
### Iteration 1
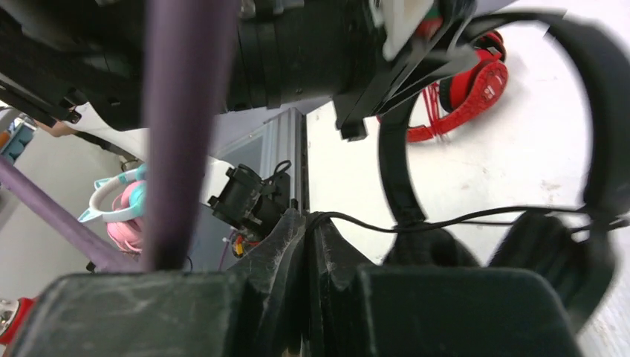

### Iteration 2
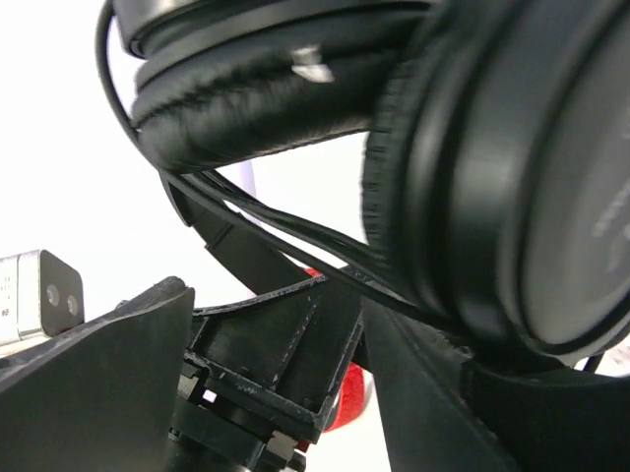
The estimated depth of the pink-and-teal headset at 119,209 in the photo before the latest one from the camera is 0.786 m.
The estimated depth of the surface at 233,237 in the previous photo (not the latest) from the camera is 0.611 m.
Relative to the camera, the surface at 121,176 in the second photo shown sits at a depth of 0.633 m.
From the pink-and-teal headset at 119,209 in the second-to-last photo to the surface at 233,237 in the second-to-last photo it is 0.373 m.
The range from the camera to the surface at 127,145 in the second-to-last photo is 0.400 m.
